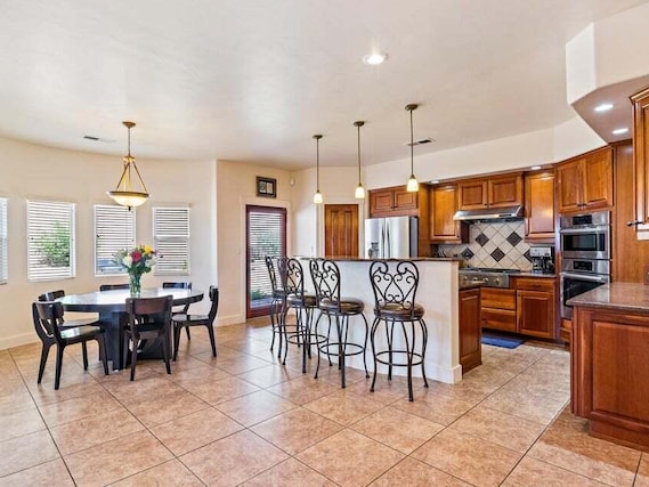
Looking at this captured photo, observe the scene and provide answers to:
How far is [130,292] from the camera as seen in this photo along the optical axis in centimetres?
448

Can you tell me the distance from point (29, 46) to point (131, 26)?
0.86 m

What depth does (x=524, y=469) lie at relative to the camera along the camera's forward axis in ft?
7.19

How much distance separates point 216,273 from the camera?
20.2 feet

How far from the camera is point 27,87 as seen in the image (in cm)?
331

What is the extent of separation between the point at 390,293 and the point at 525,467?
6.11ft

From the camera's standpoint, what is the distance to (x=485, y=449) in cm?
240

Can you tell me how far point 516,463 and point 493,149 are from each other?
13.6 ft

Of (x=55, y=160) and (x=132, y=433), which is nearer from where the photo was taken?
(x=132, y=433)

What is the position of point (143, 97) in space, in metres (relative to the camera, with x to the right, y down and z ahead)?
(-1.73, -1.39, 3.59)

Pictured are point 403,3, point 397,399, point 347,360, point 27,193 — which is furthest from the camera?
point 27,193

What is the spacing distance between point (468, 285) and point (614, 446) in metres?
1.64

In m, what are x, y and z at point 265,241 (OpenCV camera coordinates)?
(-1.08, -0.04, 6.88)

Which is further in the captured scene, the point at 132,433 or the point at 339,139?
the point at 339,139

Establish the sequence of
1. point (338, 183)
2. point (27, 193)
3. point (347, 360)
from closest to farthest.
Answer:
point (347, 360), point (27, 193), point (338, 183)

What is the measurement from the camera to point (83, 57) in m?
2.81

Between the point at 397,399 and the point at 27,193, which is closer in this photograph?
the point at 397,399

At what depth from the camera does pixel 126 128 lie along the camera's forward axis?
451cm

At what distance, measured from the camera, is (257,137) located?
16.3ft

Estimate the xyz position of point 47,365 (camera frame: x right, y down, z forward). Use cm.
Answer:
(-303, 133, 409)

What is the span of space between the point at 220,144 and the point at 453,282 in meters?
3.63

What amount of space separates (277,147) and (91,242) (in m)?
3.16

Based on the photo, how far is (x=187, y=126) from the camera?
14.6 feet
